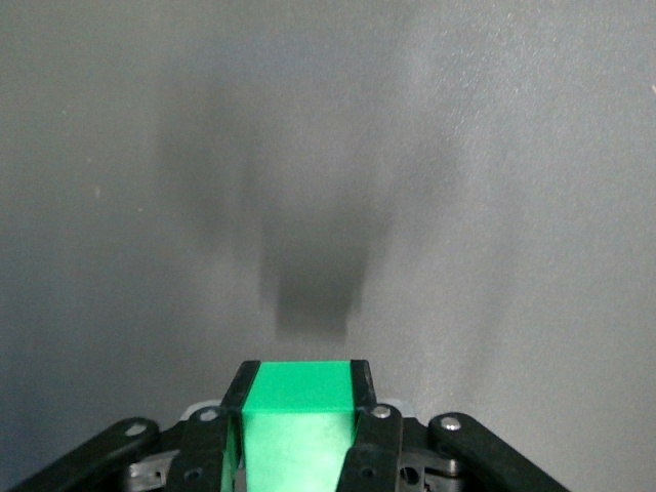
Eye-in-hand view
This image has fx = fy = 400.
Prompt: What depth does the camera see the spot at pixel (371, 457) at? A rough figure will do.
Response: Along the camera's viewing axis, the spot at pixel (371, 457) is 0.09 m out.

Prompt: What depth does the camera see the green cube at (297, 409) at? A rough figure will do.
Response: Along the camera's viewing axis, the green cube at (297, 409) is 0.12 m out.

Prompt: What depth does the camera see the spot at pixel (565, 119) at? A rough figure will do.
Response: Along the camera's viewing axis, the spot at pixel (565, 119) is 0.17 m out.

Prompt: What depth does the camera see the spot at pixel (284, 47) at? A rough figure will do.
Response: Along the camera's viewing axis, the spot at pixel (284, 47) is 0.18 m out.

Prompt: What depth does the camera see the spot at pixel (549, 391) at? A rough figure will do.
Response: Along the camera's viewing axis, the spot at pixel (549, 391) is 0.19 m out.

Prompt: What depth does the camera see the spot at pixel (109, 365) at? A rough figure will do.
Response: Along the camera's viewing axis, the spot at pixel (109, 365) is 0.22 m out.

